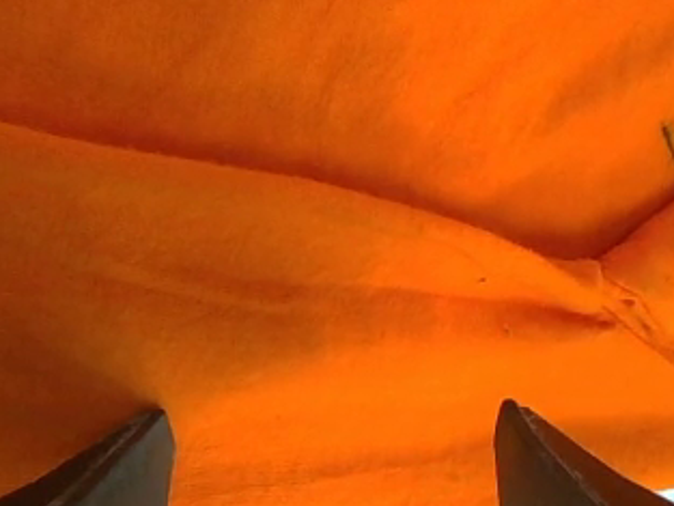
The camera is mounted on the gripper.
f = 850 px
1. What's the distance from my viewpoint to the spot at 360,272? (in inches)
6.3 inches.
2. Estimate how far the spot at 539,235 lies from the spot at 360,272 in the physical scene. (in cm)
5.4 centimetres.
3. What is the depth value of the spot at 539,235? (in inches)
7.6 inches.
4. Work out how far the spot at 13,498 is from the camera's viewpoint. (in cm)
9.9 centimetres.
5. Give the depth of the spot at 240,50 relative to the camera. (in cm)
12.8 centimetres.
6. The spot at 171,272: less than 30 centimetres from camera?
Yes.
